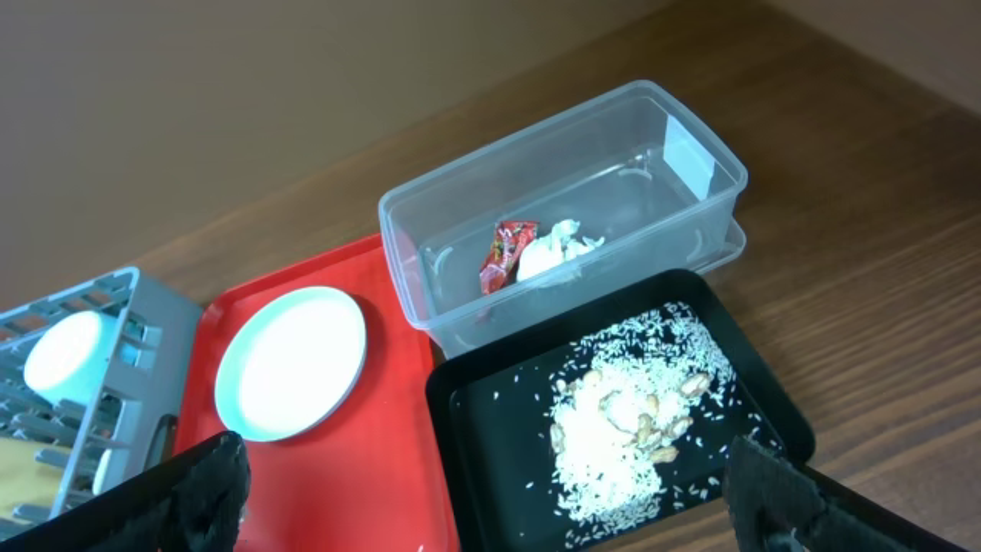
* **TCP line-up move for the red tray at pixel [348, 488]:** Left by 128 mm, down by 297 mm
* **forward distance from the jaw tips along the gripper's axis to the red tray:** 260 mm
